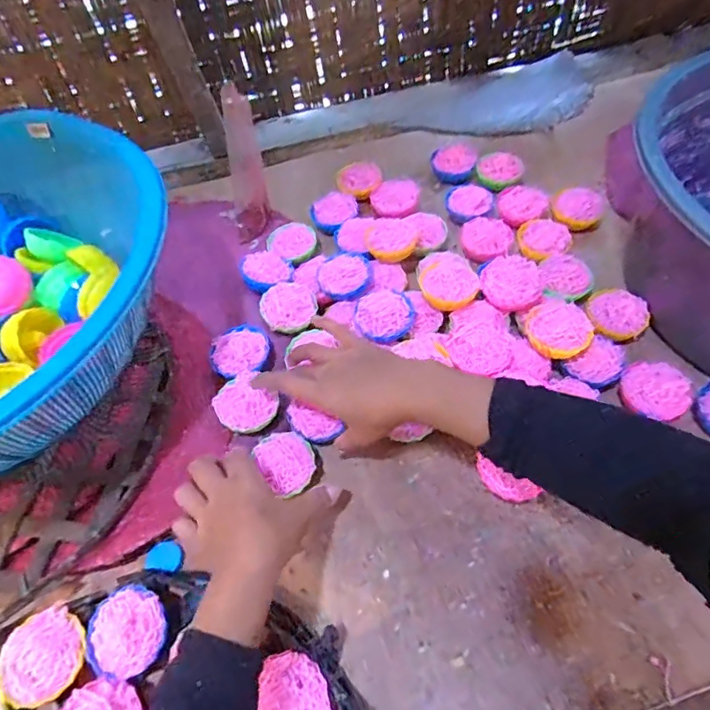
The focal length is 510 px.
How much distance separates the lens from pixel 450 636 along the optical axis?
406 millimetres

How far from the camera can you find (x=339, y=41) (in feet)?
2.63

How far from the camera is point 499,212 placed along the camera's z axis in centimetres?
63.9

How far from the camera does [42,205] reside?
58.4cm

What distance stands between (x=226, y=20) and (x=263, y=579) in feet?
2.52

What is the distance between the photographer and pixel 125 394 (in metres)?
0.53

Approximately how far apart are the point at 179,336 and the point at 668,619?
51.6 cm

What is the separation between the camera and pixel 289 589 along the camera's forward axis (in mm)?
437

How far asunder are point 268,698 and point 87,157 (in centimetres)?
52.4

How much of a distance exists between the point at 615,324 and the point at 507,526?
0.796 feet

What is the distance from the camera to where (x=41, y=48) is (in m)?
0.71

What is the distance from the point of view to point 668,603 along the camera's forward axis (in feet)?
1.31

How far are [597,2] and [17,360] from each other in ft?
3.15

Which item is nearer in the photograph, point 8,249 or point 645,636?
point 645,636

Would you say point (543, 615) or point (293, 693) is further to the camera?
point (543, 615)

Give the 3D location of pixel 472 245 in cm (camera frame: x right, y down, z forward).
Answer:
(13.8, -12.9, 59.9)

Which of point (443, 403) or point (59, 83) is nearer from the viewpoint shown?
point (443, 403)

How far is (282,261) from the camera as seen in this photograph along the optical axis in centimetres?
60.5

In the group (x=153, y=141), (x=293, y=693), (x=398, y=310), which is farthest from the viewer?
(x=153, y=141)

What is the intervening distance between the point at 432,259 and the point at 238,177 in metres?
0.27

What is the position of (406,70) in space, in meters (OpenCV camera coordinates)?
(0.087, -0.480, 0.855)

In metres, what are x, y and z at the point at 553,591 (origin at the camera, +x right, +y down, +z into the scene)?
(0.161, 0.190, 0.417)

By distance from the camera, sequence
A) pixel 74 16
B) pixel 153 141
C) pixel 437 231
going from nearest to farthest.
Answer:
pixel 437 231 < pixel 74 16 < pixel 153 141
